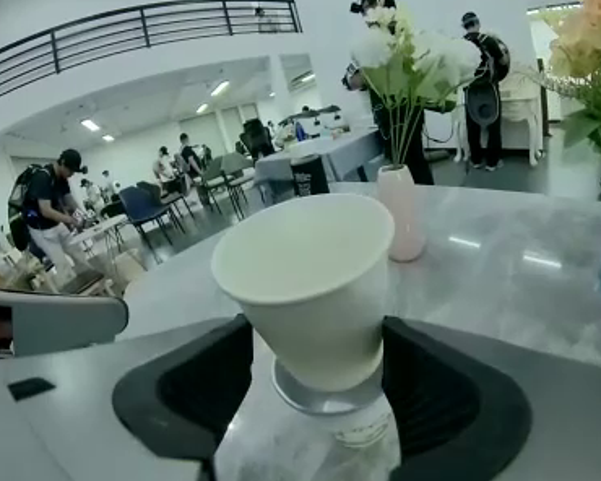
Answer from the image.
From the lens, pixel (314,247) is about 8.5cm away.
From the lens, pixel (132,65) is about 276.2cm away.
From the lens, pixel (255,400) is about 20.8cm away.
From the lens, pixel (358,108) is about 362.6cm away.
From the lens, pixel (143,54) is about 276.8cm away.
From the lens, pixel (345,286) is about 6.6cm away.
